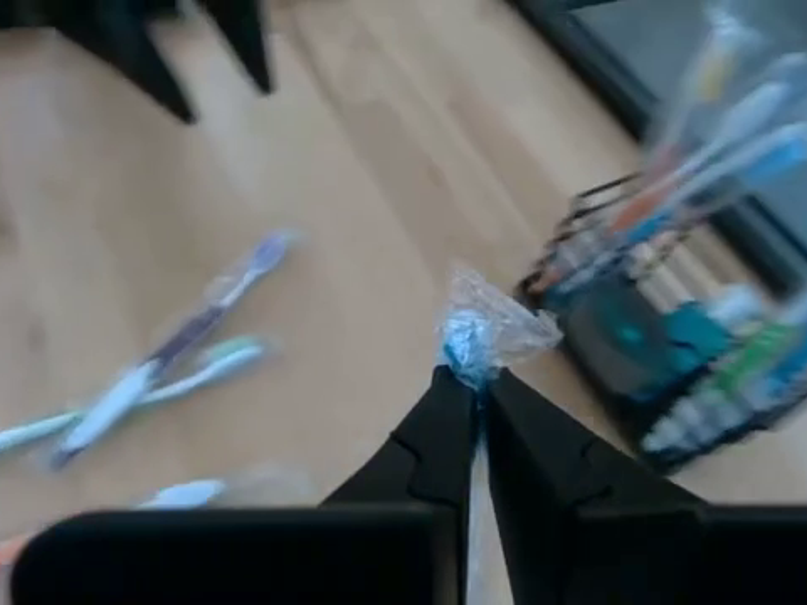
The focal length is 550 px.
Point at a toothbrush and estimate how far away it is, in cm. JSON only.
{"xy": [138, 378], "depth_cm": 29.5}
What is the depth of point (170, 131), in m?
0.408
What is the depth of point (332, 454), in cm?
31.0
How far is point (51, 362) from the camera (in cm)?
30.9
